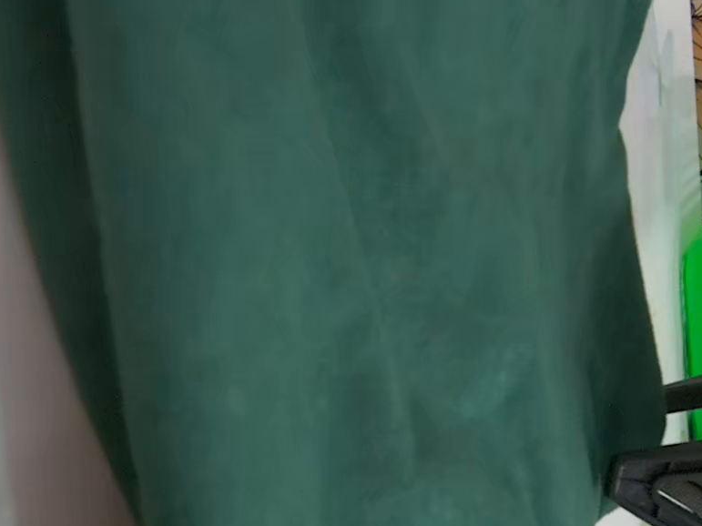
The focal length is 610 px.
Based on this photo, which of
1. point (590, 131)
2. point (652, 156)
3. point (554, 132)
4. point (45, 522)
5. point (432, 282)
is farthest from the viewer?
point (652, 156)

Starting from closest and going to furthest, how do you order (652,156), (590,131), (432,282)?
1. (432,282)
2. (590,131)
3. (652,156)

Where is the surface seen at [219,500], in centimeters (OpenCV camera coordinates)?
(-1.7, 2.8, 7.3)

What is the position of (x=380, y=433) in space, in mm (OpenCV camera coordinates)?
(5, 29, 107)

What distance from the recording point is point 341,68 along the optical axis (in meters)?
0.107

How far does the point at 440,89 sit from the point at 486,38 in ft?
0.095

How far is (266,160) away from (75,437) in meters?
0.043

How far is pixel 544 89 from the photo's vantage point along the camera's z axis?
7.55 inches

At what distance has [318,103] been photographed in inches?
3.95

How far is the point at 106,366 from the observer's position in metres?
0.075

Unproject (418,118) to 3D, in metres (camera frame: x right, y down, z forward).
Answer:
(0.012, -0.025, 0.123)

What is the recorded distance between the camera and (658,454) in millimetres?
215

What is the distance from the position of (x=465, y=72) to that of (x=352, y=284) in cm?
6.3

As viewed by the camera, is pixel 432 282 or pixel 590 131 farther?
pixel 590 131

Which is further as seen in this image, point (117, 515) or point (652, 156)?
point (652, 156)

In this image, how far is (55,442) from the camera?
71 mm

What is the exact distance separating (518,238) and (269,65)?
95 mm

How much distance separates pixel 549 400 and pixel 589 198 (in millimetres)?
89

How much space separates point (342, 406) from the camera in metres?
0.100

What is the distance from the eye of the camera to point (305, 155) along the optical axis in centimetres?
9.4

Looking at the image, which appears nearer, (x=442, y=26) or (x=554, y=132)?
(x=442, y=26)

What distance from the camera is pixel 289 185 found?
0.298 ft
